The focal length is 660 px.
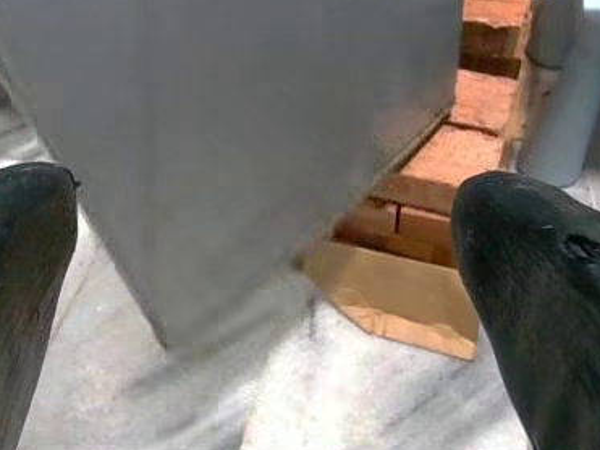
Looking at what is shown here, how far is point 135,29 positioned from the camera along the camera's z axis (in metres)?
0.392

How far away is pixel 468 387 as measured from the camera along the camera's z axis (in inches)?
32.90

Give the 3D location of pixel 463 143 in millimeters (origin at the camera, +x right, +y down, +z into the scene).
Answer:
(196, -100, 812)

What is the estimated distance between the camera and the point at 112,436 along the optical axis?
84.2 cm

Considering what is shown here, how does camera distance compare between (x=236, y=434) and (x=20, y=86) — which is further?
(x=236, y=434)

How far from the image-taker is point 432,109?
0.784 meters

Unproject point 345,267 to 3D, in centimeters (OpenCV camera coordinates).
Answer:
(5.7, 5.5, 88.0)

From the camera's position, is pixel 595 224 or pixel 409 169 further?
pixel 409 169

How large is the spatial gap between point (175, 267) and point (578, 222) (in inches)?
20.68

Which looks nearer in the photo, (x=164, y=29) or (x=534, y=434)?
(x=534, y=434)

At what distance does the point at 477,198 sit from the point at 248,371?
80.2cm

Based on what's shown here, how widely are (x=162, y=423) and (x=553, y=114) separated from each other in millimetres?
651

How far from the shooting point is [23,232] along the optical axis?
2.92 inches

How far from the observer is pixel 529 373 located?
3.37 inches

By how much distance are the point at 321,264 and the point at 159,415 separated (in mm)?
285

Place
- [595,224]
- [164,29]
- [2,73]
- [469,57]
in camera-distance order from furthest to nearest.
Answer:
[469,57], [164,29], [2,73], [595,224]

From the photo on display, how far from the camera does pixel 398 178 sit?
0.800 metres

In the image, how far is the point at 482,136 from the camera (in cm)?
81.5

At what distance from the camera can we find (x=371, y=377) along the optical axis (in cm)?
85.3

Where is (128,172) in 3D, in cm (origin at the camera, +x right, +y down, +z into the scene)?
(-12.4, -3.8, 46.3)

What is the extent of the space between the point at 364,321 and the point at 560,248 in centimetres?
82.1

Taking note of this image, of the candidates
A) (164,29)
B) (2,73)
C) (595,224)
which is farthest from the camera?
(164,29)

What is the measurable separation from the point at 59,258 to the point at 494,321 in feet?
0.203
